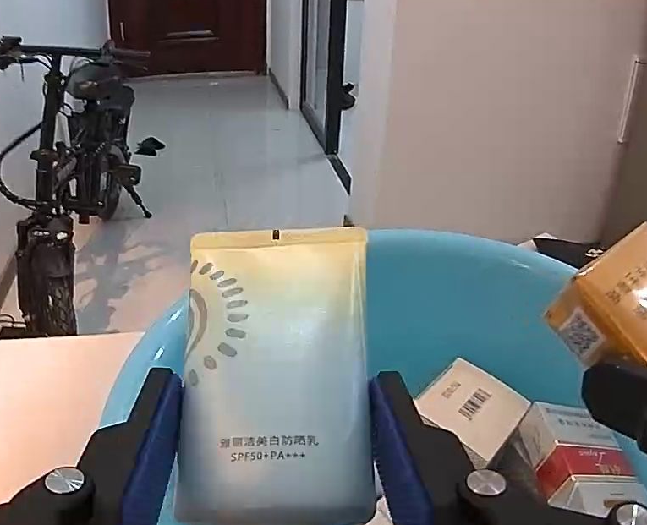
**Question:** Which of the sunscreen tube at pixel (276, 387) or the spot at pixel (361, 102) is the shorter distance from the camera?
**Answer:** sunscreen tube at pixel (276, 387)

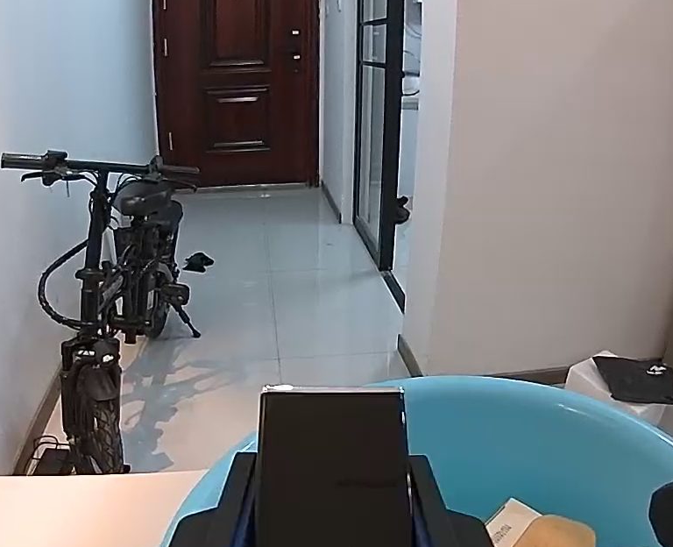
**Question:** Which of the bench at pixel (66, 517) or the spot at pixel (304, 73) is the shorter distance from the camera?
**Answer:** bench at pixel (66, 517)

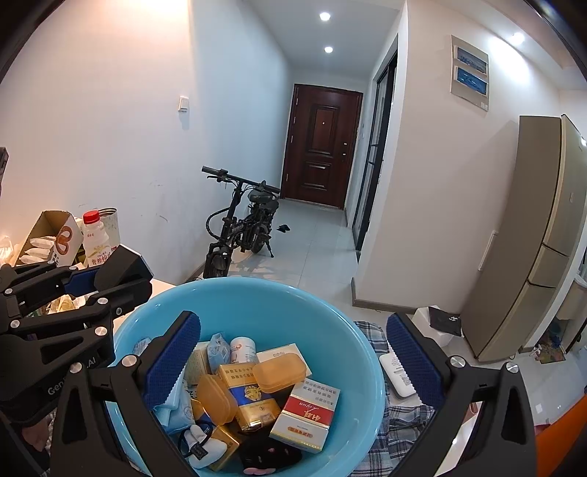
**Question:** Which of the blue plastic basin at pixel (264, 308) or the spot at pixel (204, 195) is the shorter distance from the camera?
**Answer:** blue plastic basin at pixel (264, 308)

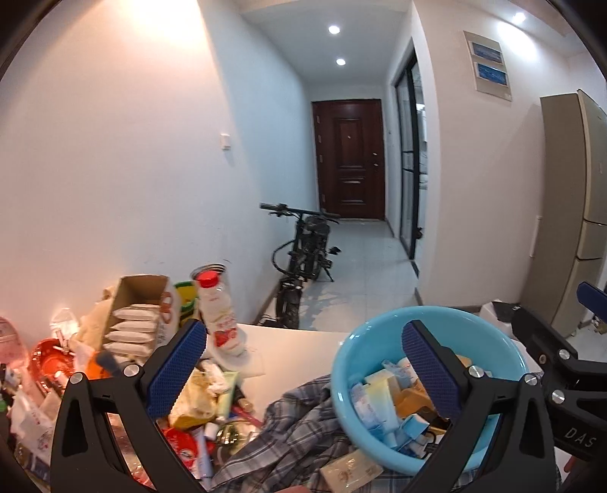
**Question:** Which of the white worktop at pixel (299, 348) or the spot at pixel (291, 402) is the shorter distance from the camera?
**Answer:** spot at pixel (291, 402)

